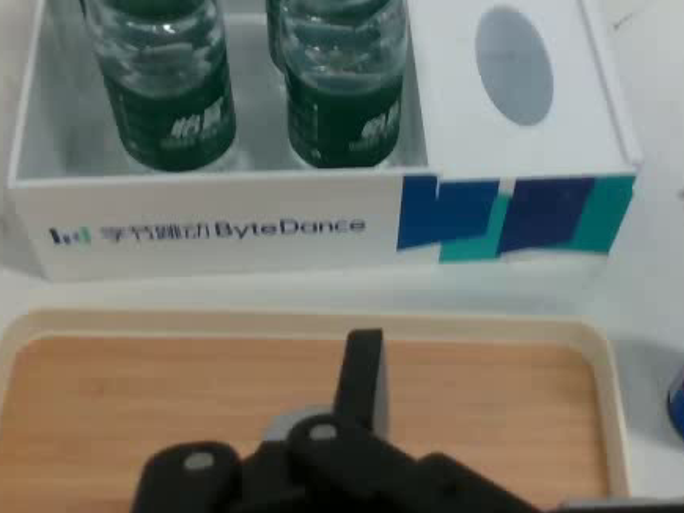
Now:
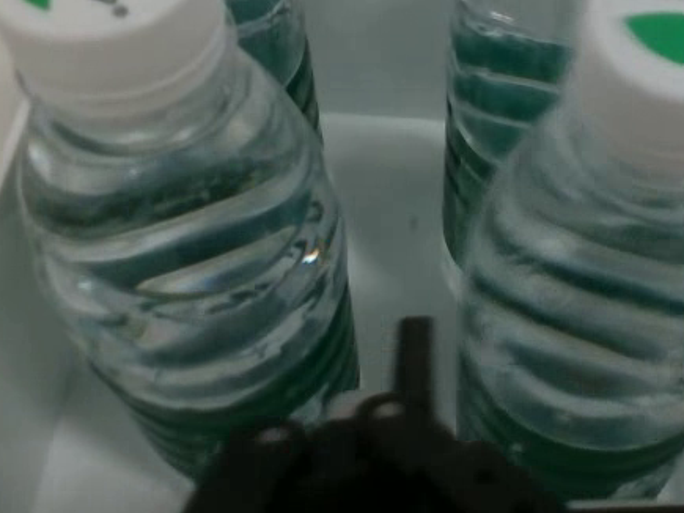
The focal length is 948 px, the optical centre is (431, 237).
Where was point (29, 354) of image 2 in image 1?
[57, 127]
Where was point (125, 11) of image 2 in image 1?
out of view
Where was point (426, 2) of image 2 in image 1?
out of view
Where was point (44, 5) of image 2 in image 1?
out of view
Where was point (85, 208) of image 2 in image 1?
out of view
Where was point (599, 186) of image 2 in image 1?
out of view
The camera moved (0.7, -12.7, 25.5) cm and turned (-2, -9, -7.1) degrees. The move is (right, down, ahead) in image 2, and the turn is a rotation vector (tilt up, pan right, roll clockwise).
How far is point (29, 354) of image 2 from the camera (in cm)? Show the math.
Match in image 1: (57, 127)
Lens distortion: small
Corrected for the turn = (57, 127) rotated by (2, 9, 7.1) degrees = (236, 65)
Parallax in y = 65 − 354 = -289 px
Pixels from centre = 65 − 237 = -172 px
Depth = (focal length × move down − pixels from centre × move ahead) ÷ parallax = (948 × (-12.7) − (-172) × 25.5) ÷ (-289) = (-12039.6 − (-4386)) ÷ (-289) = -7653.6 ÷ (-289) = 26.5 cm
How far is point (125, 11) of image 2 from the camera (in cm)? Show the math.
Match in image 1: out of view, so can't triangulate
Depth by eye ≈ 12.8 cm
